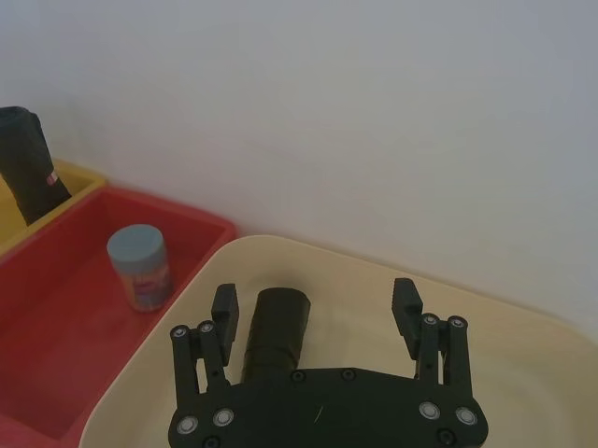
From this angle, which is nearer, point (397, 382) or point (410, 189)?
point (397, 382)

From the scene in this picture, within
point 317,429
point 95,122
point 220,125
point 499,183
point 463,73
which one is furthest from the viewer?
point 95,122

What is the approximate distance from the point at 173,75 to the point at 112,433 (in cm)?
28.3

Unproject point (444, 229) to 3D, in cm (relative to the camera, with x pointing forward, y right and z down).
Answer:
(31.5, 12.3, 0.5)

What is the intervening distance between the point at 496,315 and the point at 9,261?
0.443m

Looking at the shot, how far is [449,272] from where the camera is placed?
1.110 ft

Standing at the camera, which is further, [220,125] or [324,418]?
[220,125]

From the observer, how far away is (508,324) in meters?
0.328

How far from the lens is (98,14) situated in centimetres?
31.7

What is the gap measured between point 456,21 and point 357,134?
10.4cm

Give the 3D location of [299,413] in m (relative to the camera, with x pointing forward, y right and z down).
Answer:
(0.103, 0.000, 0.053)

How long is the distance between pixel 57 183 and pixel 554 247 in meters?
0.475

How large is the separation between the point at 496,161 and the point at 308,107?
14.8cm

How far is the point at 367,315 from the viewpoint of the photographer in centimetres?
37.5

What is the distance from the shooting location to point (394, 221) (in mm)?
333

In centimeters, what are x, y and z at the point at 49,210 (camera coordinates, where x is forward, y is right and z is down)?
(39.4, -27.2, -1.5)

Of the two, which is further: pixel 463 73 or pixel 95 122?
pixel 95 122

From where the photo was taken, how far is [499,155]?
25.8cm

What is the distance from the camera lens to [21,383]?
314 millimetres

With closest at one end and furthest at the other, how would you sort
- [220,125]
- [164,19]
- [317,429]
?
1. [317,429]
2. [164,19]
3. [220,125]

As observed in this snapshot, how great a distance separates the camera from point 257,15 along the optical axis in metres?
0.269

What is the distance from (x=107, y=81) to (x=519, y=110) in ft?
1.174

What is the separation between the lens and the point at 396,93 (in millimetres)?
263
